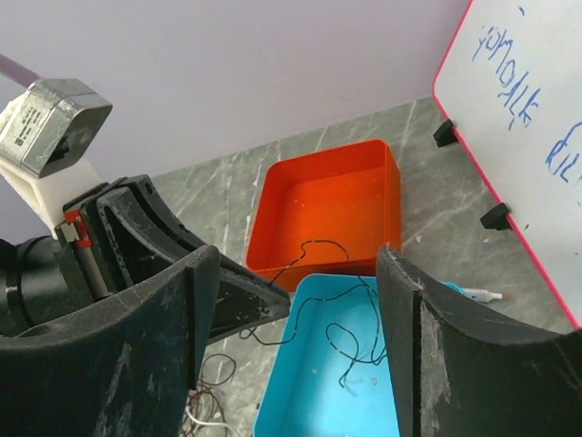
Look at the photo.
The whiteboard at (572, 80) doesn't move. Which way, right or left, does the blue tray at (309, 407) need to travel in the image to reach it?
right
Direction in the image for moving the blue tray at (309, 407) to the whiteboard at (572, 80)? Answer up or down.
up
